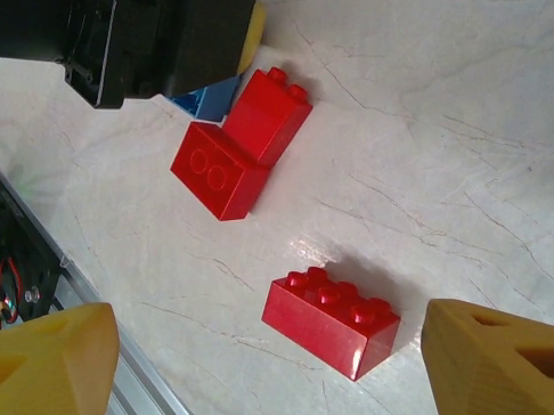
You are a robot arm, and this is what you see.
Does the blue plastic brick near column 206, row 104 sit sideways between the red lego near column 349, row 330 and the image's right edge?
no
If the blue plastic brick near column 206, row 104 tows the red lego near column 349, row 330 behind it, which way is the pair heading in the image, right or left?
left
